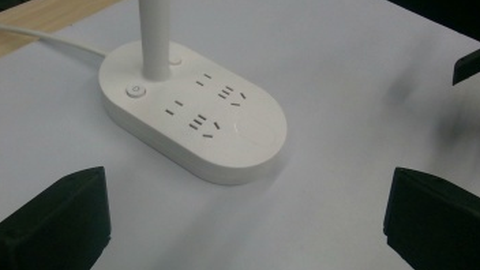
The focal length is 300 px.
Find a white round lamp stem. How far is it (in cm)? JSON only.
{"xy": [152, 11], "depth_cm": 20.7}
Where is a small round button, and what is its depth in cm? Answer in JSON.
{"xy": [135, 90], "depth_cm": 25.0}
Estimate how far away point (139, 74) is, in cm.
26.2
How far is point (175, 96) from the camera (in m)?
0.255
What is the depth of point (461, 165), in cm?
30.5
